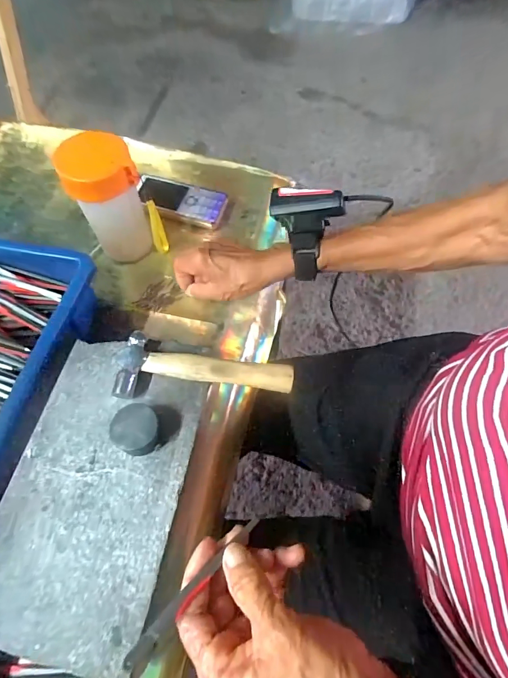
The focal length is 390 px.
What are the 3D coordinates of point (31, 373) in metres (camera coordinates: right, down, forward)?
(-0.204, 0.032, 0.358)

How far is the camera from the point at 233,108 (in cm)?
145.5

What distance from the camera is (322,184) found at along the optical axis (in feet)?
4.316

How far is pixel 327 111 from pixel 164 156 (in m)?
1.260

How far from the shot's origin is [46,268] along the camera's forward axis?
1.338ft

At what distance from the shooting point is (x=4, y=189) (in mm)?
533

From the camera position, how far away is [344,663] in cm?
19.0

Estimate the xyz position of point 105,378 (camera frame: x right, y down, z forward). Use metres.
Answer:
(-0.131, 0.035, 0.345)

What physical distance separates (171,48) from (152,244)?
4.544 feet

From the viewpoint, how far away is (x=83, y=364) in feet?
1.156

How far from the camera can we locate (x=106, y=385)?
1.118 ft

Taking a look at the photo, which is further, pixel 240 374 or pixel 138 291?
pixel 138 291

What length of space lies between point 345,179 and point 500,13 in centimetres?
141.8

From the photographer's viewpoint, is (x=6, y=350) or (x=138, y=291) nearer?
(x=6, y=350)

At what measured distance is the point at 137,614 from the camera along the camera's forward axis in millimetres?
264

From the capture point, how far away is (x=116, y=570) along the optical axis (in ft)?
0.909

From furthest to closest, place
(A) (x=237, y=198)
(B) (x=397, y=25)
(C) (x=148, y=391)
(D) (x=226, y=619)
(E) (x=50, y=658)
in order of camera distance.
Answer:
(B) (x=397, y=25)
(A) (x=237, y=198)
(C) (x=148, y=391)
(E) (x=50, y=658)
(D) (x=226, y=619)

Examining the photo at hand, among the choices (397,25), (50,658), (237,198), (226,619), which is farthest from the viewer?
(397,25)

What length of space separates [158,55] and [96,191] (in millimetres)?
1429

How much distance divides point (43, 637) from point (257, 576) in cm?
16.0

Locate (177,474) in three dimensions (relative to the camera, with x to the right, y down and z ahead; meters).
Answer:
(-0.061, 0.107, 0.308)

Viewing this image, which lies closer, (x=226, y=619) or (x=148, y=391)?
(x=226, y=619)

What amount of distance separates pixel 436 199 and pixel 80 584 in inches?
58.88
